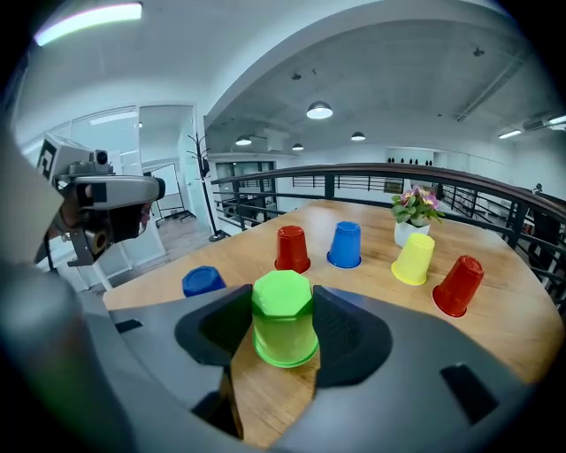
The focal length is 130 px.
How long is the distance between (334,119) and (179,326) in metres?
6.147

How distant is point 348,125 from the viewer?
14.079 ft

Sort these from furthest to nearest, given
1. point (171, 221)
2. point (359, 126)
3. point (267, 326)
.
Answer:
point (359, 126), point (171, 221), point (267, 326)

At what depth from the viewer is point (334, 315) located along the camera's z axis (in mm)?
64

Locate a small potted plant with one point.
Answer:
[412,218]

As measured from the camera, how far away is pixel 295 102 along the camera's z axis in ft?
10.671

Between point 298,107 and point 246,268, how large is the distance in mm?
5082

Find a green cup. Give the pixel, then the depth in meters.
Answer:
[283, 318], 0.080 meters

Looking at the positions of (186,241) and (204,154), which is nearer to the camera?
(204,154)

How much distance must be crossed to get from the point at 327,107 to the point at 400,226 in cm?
275.2

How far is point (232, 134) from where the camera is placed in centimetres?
437.5

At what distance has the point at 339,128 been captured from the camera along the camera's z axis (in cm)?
457.2

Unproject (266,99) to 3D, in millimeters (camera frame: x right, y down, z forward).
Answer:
(-484, -3540, 3024)

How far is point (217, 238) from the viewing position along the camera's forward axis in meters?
2.123

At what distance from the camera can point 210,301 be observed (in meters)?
0.062

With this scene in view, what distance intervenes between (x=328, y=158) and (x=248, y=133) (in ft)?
11.680

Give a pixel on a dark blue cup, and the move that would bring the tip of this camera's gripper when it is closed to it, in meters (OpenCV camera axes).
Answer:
[203,281], offset (-0.081, 0.013, 0.023)

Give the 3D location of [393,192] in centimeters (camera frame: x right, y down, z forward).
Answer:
(443.3, -122.9, 446.8)

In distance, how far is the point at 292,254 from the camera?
0.751ft

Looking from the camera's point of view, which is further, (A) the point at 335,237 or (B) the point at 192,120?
(B) the point at 192,120
